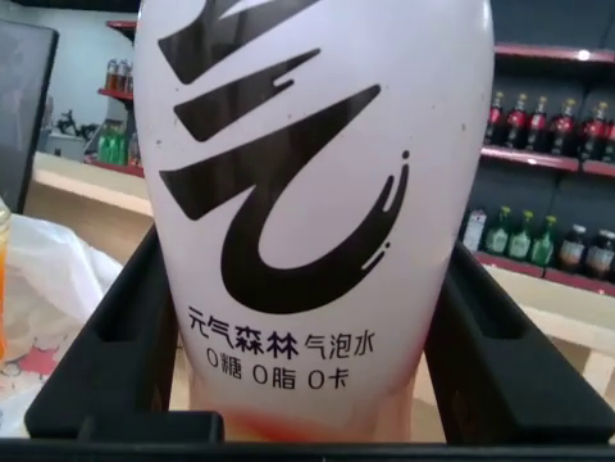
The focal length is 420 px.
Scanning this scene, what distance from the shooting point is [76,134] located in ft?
10.707

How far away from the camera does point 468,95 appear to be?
6.7 cm

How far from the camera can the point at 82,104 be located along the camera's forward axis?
3212 millimetres

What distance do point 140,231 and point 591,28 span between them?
79.17 inches

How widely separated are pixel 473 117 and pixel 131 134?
2312 mm

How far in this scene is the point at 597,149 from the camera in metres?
1.712

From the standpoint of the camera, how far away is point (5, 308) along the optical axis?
40.8 centimetres

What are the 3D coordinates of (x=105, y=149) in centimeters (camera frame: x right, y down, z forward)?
(-104.3, -42.0, 204.9)

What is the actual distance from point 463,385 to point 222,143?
0.064 meters

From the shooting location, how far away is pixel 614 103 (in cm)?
178.0

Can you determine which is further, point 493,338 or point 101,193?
point 101,193

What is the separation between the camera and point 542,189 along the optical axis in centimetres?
171.7

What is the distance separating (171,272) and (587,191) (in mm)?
1916

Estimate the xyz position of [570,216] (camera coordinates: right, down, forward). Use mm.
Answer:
(993, -56, 1685)

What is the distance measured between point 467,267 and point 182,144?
0.235 ft

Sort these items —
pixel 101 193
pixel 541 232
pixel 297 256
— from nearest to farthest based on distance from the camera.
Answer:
pixel 297 256
pixel 101 193
pixel 541 232

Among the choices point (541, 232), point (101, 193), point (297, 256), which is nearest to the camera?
point (297, 256)

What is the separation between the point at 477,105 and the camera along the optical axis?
70 millimetres

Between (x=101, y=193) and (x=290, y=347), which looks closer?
(x=290, y=347)

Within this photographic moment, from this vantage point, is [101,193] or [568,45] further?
[568,45]

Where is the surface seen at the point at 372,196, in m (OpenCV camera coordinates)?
(0.010, -0.005, 0.066)

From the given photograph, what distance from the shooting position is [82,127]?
3.262 meters

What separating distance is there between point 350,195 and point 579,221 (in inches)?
74.90
